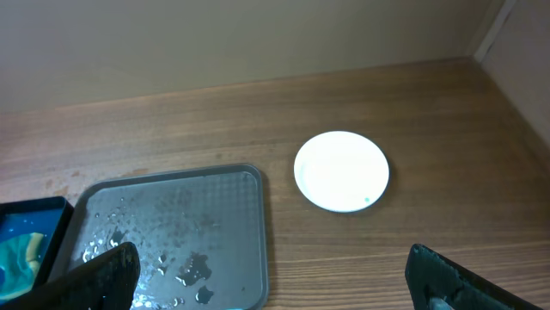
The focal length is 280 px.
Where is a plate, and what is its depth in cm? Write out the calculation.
Location: (340, 163)
Edge pixels: (294, 171), (388, 171)
Size in pixels = 388 - 294 = 94 px
Real size ≈ 18.8 cm
Distance = focal length · real size / size in pixels = 280 · 18.8 / 94 = 56.0 cm
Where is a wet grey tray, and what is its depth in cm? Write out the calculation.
Location: (187, 213)
Edge pixels: (77, 237), (265, 237)
Size in pixels = 265 - 77 = 188 px
Real size ≈ 38.4 cm
Distance = focal length · real size / size in pixels = 280 · 38.4 / 188 = 57.2 cm
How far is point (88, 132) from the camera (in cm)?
75.3
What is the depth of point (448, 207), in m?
0.518
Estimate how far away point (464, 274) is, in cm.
7.0
